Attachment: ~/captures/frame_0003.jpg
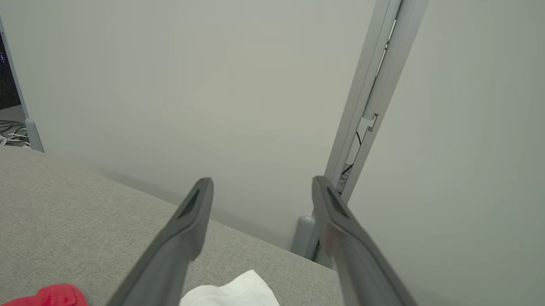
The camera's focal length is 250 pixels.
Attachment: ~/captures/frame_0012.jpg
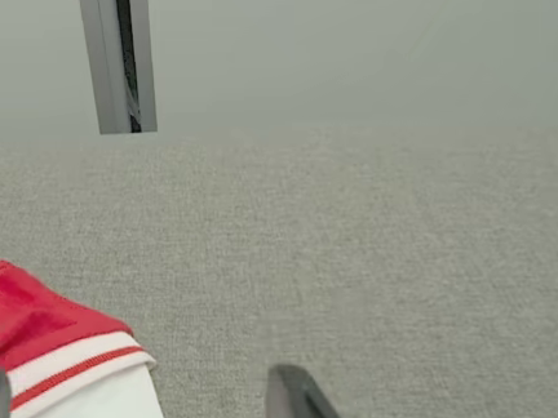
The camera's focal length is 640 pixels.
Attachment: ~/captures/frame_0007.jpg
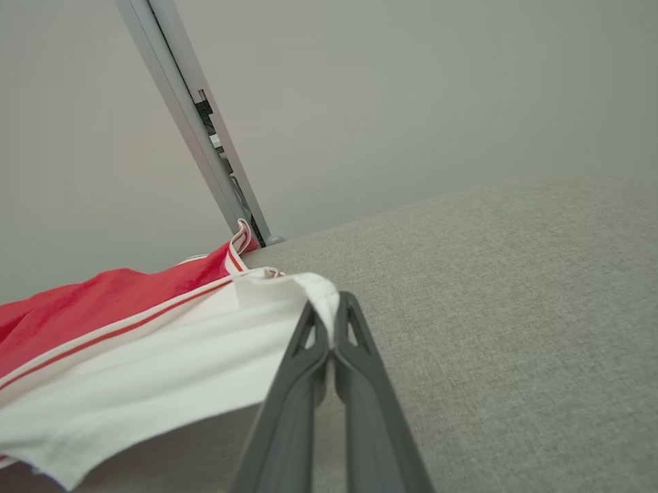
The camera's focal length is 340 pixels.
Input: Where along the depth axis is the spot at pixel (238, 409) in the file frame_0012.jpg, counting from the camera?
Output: 200 mm.
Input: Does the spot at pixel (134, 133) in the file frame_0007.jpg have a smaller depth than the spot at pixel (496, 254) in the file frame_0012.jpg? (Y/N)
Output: N.
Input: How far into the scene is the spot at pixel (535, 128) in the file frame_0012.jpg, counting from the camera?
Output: 426 mm.
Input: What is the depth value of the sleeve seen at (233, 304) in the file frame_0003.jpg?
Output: 259 mm.
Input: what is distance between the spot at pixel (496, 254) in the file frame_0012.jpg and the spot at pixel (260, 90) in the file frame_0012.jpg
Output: 441 mm.
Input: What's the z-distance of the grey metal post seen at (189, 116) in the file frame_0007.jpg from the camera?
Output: 498 mm.
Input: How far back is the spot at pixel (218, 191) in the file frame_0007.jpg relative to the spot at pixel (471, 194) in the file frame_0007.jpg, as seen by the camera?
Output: 228 mm.
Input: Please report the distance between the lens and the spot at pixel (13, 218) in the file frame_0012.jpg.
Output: 295 mm.
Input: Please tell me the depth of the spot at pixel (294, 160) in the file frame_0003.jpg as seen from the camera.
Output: 506 mm.
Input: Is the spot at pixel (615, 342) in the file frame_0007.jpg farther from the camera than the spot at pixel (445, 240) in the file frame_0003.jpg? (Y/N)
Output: N.
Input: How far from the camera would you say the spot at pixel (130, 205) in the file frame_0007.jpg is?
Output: 550 mm.
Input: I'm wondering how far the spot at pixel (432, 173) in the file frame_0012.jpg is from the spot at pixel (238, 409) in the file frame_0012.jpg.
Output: 194 mm.
